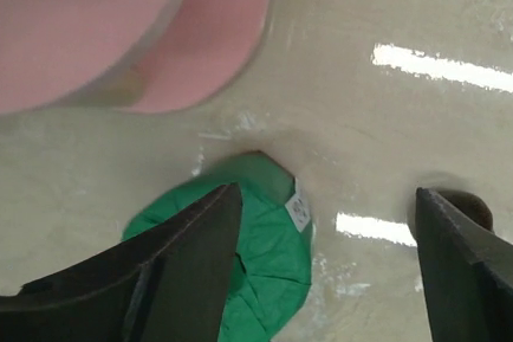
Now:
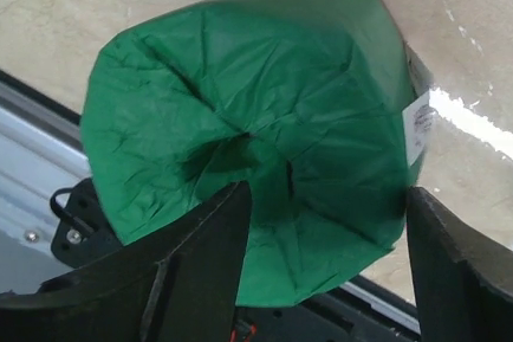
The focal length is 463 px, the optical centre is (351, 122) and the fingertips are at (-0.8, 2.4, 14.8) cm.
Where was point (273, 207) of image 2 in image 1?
[236, 283]
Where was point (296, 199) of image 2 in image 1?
[247, 273]
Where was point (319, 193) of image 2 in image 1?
[259, 264]
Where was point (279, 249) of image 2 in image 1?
[247, 306]
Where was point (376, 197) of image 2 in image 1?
[288, 253]
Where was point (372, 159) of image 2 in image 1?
[279, 235]
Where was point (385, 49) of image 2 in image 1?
[273, 181]
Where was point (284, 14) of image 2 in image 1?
[213, 180]
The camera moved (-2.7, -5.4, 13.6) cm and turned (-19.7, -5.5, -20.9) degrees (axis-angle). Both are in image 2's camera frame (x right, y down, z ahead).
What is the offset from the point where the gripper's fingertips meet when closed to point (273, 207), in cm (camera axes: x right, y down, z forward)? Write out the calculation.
Same point in image 1: (236, 283)
Lens distortion: small
Corrected for the turn = (236, 283) rotated by (19.7, 5.5, 20.9) degrees = (267, 80)
Shift in y = 80 - 207 = -127 px
Pixels from centre = 80 - 122 = -42 px
Depth = (focal length × move down - pixels from centre × move ahead) / shift = (463 × (-5.4) - (-42) × 13.6) / (-127) = (-2500.2 - (-571.2)) / (-127) = -1929 / (-127) = 15.2 cm
Right of the camera = (x - centre x) × depth / focal length = (273 - 351) × 15.2 / 463 = -2.6 cm
Down from the camera = (y - centre y) × depth / focal length = (207 - 122) × 15.2 / 463 = 2.8 cm
From the fingertips = (right, down, depth) - fingertips = (-2.6, 2.8, 15.2) - (-0.8, 2.4, 14.8) = (-1.8, 0.4, 0.4) cm
Between the fingers? yes
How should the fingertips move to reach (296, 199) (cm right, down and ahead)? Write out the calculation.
Same point in image 1: (247, 273)
Lens distortion: small
Corrected for the turn = (247, 273) rotated by (19.7, 5.5, 20.9) degrees = (279, 75)
Shift in y = 75 - 199 = -124 px
Pixels from centre = 75 - 122 = -47 px
Depth = (focal length × move down - pixels from centre × move ahead) / shift = (463 × (-5.4) - (-47) × 13.6) / (-124) = (-2500.2 - (-639.2)) / (-124) = -1861 / (-124) = 15.0 cm
Right of the camera = (x - centre x) × depth / focal length = (296 - 351) × 15.0 / 463 = -1.8 cm
Down from the camera = (y - centre y) × depth / focal length = (199 - 122) × 15.0 / 463 = 2.5 cm
From the fingertips = (right, down, depth) - fingertips = (-1.8, 2.5, 15.0) - (-0.8, 2.4, 14.8) = (-1.0, 0.1, 0.2) cm
Between the fingers? yes
